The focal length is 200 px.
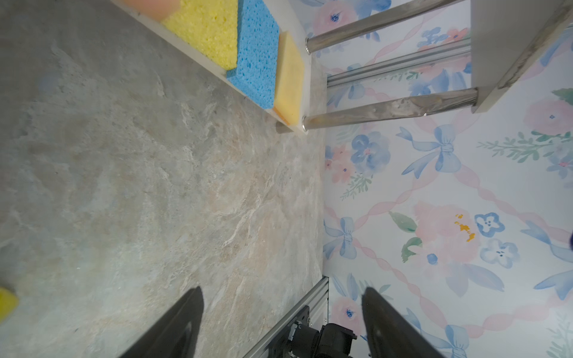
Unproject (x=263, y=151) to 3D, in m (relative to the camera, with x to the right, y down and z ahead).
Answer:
(-0.037, -0.062, 0.408)

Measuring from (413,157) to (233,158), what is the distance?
62.0 cm

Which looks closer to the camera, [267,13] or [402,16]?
[267,13]

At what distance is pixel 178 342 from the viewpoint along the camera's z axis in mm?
72

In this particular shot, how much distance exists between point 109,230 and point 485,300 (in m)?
0.845

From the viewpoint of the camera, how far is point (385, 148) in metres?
0.716

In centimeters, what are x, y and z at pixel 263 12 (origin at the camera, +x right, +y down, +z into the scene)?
(-2.5, -21.3, 26.6)

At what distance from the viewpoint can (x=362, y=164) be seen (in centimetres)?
75.1

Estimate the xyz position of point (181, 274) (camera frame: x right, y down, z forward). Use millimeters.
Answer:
(-128, 107, 254)

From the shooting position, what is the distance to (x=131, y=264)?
0.679 ft

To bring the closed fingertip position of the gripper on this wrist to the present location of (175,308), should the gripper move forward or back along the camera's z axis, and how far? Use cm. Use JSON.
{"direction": "back", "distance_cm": 1.7}

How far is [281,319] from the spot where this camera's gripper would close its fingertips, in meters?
0.451

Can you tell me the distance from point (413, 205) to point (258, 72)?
64.1cm

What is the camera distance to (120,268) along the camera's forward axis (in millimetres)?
199

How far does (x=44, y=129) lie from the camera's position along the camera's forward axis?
0.156 meters

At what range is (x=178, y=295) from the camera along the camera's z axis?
251 millimetres

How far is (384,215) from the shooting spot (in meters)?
0.696

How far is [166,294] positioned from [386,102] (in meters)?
0.427

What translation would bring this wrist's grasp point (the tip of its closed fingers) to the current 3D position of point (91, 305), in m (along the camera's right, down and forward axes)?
(-0.171, 0.052, 0.086)

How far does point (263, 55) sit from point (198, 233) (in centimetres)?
24.1

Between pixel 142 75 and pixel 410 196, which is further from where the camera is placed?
pixel 410 196

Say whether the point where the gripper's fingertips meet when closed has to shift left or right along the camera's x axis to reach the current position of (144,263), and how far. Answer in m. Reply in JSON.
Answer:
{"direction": "left", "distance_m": 0.149}

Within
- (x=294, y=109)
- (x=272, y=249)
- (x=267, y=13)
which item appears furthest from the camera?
(x=272, y=249)

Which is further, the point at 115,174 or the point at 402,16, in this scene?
the point at 402,16

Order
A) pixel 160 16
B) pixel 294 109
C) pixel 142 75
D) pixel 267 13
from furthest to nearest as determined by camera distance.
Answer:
pixel 294 109 > pixel 267 13 > pixel 142 75 > pixel 160 16

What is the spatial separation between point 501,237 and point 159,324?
0.800 m

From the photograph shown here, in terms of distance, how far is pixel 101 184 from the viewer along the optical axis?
18.6 centimetres
